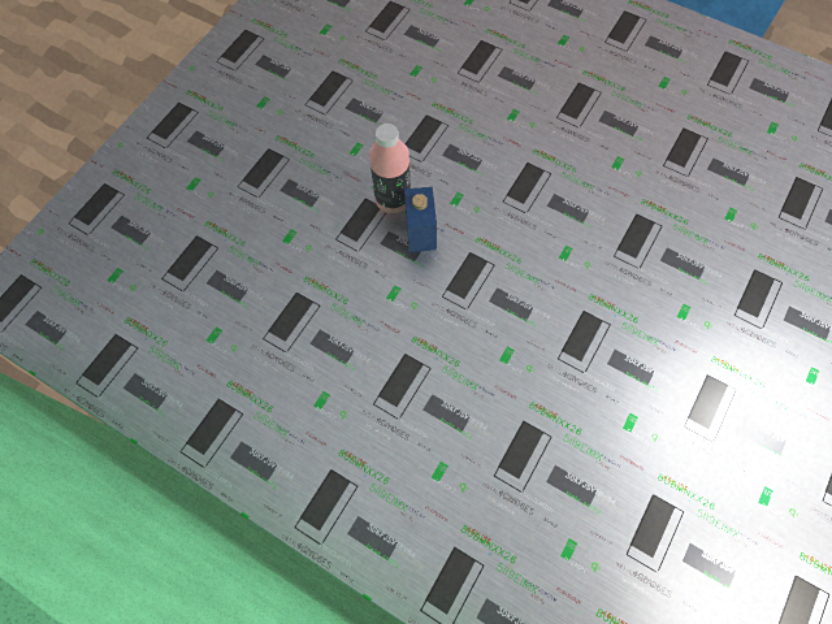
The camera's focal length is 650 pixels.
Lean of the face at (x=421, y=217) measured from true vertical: 89°
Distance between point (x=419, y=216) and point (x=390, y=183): 66 millimetres
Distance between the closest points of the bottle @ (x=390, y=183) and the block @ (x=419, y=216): 11 millimetres
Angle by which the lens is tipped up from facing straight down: 23°
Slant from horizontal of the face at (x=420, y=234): 90°
